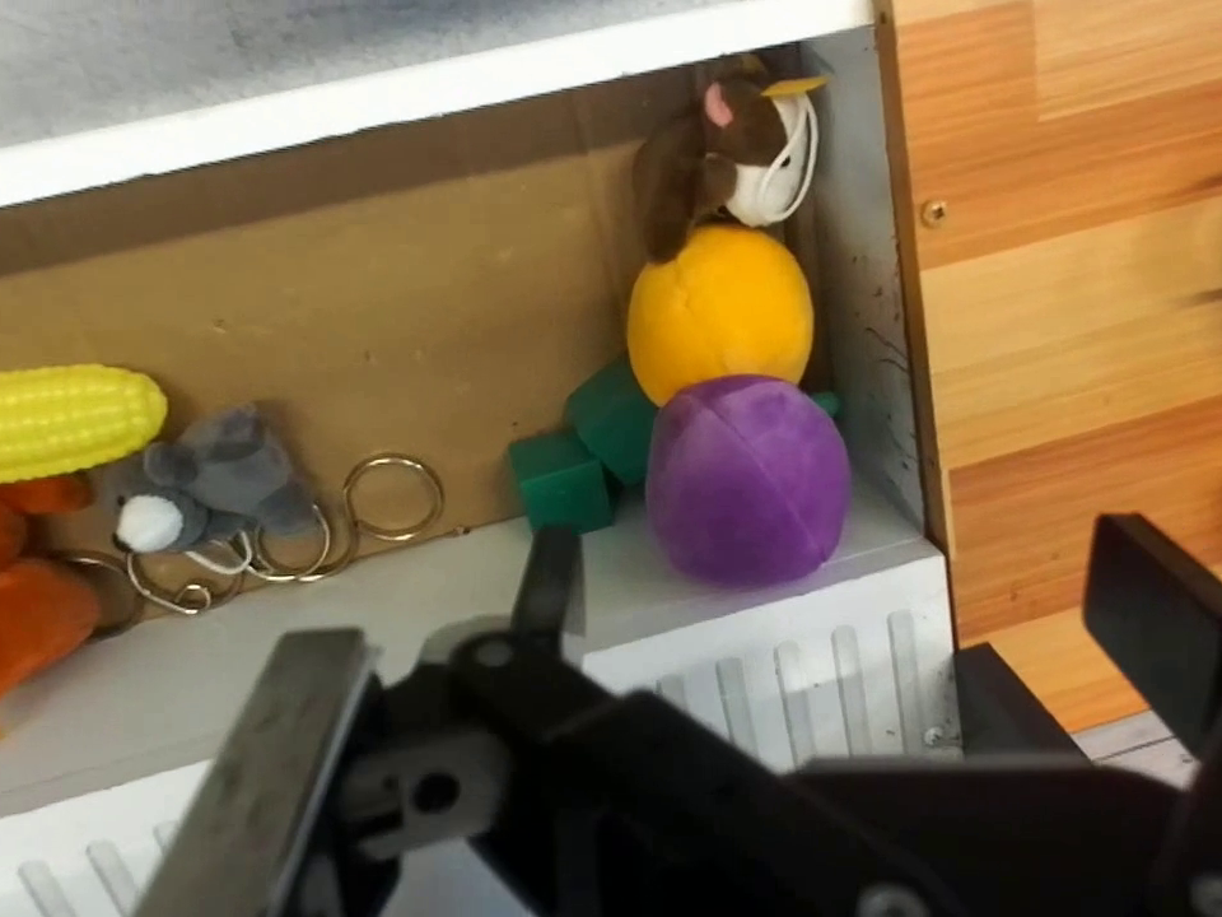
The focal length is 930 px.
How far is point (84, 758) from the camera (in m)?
0.276
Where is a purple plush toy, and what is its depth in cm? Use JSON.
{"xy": [747, 454], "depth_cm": 27.4}
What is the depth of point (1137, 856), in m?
0.082
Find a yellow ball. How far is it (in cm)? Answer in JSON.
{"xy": [719, 320], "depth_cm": 30.0}
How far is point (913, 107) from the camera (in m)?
0.244
